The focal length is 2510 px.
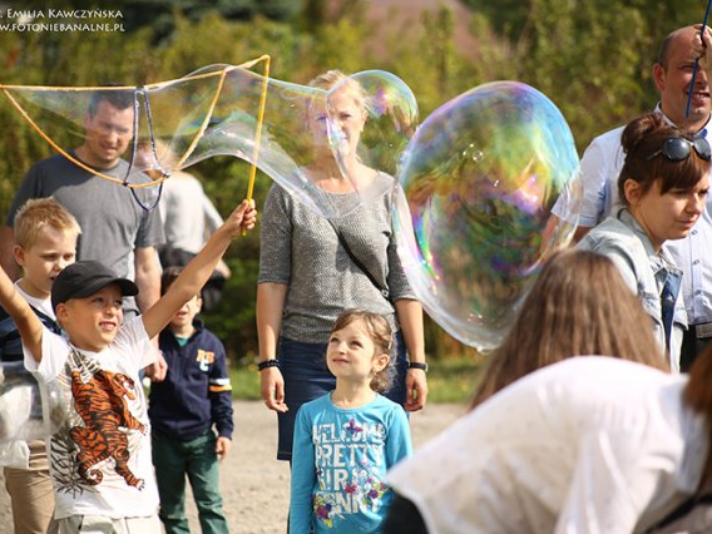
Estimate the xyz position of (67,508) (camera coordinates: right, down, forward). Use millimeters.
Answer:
(-973, 813, 8449)

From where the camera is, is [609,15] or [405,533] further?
[609,15]

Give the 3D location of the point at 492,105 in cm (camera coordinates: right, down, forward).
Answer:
(47, -55, 864)

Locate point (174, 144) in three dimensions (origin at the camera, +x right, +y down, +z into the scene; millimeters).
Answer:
(-740, -499, 10252)

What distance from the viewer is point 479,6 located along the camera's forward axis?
57188 millimetres

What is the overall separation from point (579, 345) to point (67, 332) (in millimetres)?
3868

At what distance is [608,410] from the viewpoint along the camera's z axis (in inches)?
185

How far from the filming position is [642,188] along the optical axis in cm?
804

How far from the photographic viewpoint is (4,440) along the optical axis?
842 centimetres

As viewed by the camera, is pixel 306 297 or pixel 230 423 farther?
pixel 230 423

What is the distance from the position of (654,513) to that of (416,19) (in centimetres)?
5656

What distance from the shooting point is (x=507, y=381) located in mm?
5656

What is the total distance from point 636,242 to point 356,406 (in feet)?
5.00

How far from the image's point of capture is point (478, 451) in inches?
194

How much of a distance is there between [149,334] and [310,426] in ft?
2.40

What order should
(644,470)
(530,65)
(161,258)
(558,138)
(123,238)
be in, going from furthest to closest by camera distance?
(530,65)
(161,258)
(123,238)
(558,138)
(644,470)

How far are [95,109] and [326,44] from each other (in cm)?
3344

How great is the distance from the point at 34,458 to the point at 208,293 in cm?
518

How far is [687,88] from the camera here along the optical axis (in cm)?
961

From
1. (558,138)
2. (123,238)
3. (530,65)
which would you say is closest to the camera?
(558,138)

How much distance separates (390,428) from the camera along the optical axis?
889 cm

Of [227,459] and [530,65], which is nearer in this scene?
[227,459]

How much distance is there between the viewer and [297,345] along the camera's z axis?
9.71 metres
